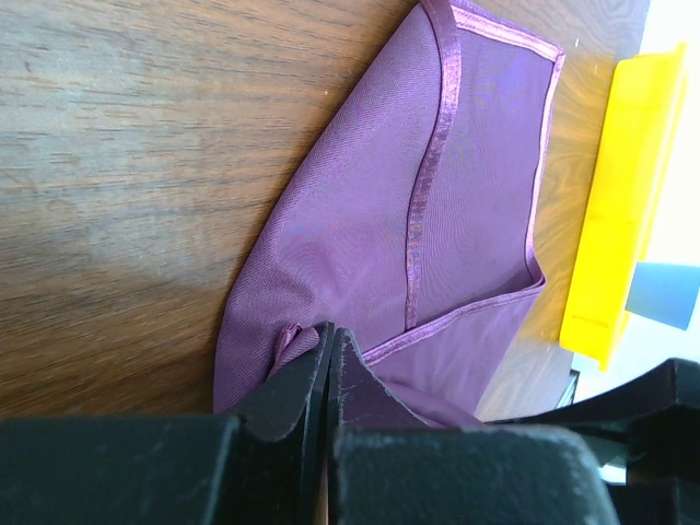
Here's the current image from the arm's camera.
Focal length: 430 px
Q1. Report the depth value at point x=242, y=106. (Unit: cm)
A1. About 10.8 cm

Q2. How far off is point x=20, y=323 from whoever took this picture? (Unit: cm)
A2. About 8.0 cm

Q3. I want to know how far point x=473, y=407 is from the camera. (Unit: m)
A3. About 0.300 m

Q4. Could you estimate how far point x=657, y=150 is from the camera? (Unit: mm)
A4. About 446 mm

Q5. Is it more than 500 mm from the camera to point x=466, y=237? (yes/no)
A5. No

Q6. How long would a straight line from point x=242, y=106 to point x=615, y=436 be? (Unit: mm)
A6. About 210 mm

